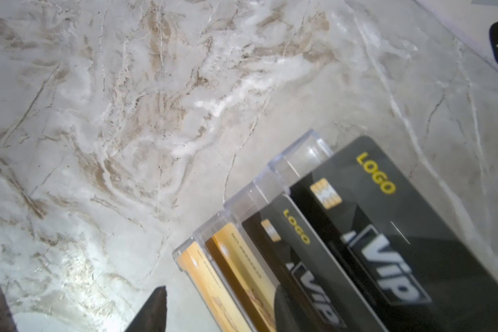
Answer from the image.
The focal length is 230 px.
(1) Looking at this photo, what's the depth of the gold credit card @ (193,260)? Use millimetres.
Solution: 146
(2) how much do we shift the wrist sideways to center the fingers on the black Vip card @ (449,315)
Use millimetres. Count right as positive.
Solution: +78
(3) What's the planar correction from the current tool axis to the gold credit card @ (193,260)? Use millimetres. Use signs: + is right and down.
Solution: (-17, +27)
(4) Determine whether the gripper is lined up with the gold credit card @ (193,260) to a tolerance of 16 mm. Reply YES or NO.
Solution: NO
